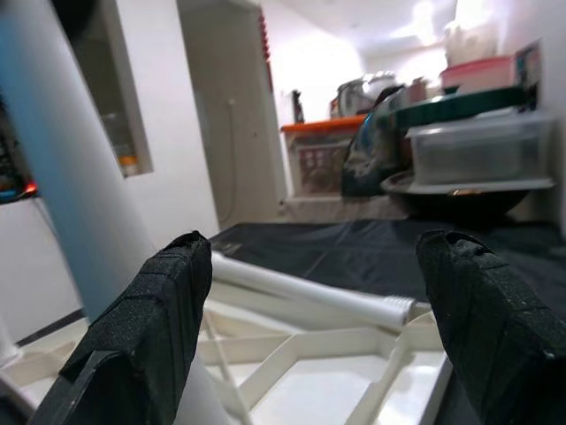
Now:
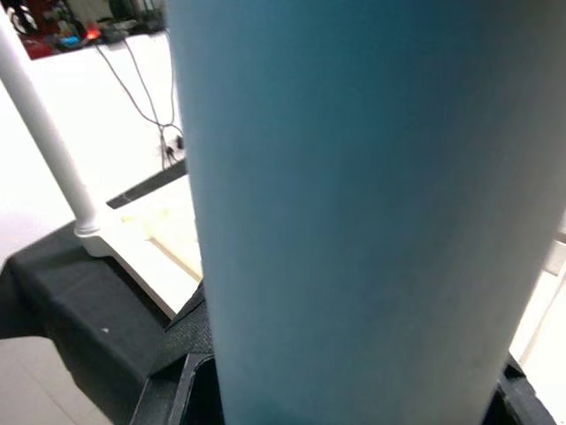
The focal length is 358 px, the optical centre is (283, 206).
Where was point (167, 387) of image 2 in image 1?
on the gripper
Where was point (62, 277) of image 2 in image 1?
out of view
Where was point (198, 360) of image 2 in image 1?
on the gripper
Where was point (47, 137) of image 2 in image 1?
out of view
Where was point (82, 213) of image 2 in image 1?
out of view
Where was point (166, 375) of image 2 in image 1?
on the gripper
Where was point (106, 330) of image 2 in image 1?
out of view
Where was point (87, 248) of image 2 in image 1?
out of view
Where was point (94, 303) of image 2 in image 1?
out of view
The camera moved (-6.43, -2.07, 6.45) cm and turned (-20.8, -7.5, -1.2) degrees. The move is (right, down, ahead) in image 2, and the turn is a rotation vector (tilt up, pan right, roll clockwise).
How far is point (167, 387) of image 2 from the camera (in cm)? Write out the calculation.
Match in image 1: it moves with the camera, so can't triangulate
Depth by eye ≈ 6.3 cm
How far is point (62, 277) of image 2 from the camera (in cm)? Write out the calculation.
Match in image 1: out of view, so can't triangulate
Depth by eye ≈ 42.7 cm
